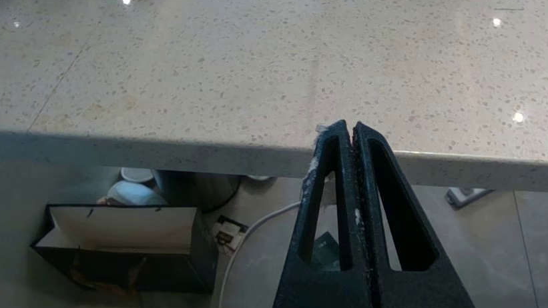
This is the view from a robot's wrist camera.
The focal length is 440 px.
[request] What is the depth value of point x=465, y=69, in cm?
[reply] 31.6 centimeters
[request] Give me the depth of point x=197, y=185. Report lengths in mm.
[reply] 1127 millimeters
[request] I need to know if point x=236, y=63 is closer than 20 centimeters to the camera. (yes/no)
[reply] No
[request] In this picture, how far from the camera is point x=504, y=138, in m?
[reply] 0.280 meters
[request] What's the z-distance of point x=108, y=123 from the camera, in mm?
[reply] 308 millimeters
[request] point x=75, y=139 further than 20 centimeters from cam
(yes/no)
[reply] Yes
